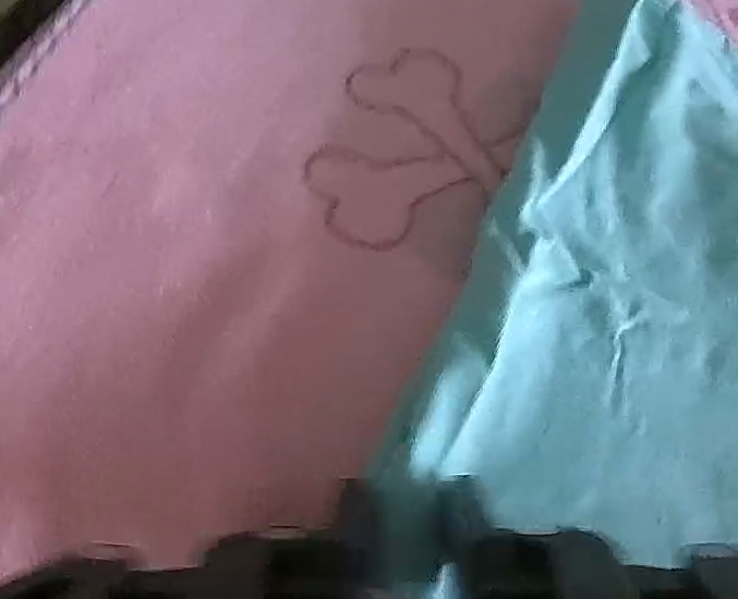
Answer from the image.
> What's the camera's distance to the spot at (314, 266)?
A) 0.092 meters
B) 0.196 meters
B) 0.196 meters
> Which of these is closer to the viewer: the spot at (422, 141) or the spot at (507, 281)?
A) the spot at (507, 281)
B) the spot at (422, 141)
A) the spot at (507, 281)
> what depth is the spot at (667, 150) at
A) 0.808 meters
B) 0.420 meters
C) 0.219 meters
C) 0.219 meters
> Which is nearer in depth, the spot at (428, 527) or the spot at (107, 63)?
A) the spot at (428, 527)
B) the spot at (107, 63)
A) the spot at (428, 527)
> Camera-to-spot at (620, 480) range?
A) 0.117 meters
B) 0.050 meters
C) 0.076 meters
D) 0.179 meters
D) 0.179 meters
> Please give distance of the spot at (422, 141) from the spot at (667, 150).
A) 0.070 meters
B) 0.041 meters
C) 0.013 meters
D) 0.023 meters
A) 0.070 meters
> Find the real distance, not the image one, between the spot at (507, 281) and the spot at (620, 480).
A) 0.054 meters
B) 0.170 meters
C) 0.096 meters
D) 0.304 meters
A) 0.054 meters
